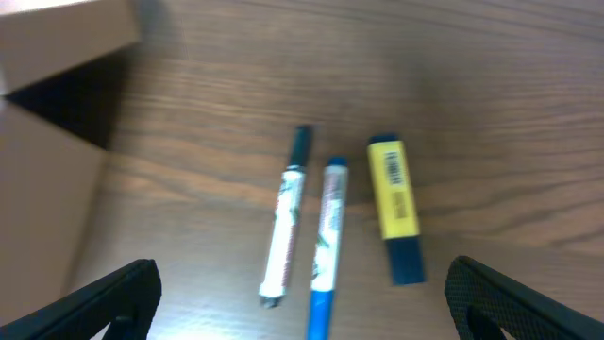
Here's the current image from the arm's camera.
closer to camera (point 269,267 vs point 166,156)	Point 269,267.
closer to camera (point 125,44 vs point 60,238)	Point 60,238.
point 125,44 → point 60,238 length	0.163 m.
camera range to point 481,214	0.245 m.
viewer distance to point 84,252	0.241 m.
